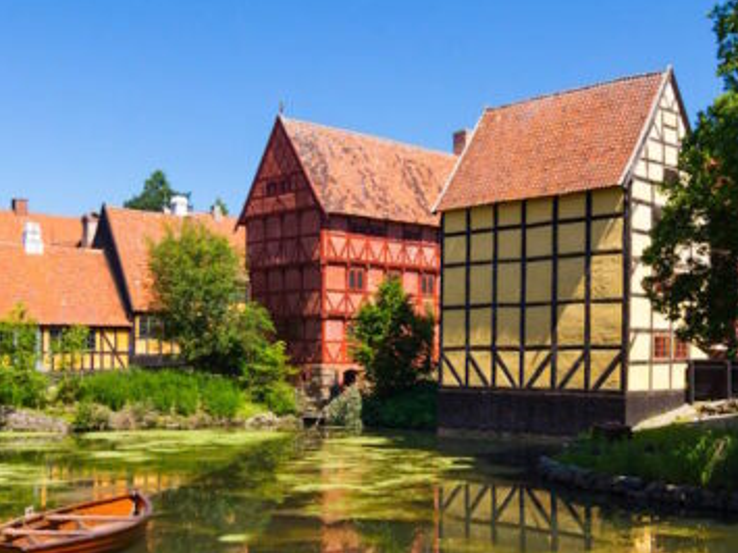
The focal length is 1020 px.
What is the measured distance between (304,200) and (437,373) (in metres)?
10.6

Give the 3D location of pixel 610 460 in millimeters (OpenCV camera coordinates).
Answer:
(5794, 4422, 24245)

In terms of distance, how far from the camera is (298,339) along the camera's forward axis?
45991mm

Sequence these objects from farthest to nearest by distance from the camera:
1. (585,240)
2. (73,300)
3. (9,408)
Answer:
1. (73,300)
2. (9,408)
3. (585,240)

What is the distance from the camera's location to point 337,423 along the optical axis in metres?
41.7

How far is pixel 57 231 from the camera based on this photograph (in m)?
67.2

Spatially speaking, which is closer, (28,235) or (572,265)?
(572,265)

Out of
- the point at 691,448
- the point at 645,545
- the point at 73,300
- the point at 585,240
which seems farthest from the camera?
the point at 73,300

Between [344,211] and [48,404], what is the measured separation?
47.4 ft

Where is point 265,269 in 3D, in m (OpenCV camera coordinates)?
(-4.87, -0.34, 48.18)

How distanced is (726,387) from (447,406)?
9.71 meters

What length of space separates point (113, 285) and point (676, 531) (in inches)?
1398

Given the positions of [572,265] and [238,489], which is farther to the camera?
[572,265]

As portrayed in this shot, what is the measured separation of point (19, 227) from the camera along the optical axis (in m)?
63.0

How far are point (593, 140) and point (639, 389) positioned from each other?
8330 mm

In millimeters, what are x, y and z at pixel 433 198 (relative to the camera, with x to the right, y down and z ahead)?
(3120, -3765, 49064)

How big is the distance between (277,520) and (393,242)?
2795 centimetres

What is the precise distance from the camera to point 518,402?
33734 mm

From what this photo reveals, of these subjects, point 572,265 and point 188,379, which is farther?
point 188,379

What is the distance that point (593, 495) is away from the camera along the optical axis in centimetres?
2292

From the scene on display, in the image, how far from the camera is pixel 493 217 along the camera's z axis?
3506cm

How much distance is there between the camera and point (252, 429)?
40235 millimetres

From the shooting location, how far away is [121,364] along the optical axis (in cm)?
4706
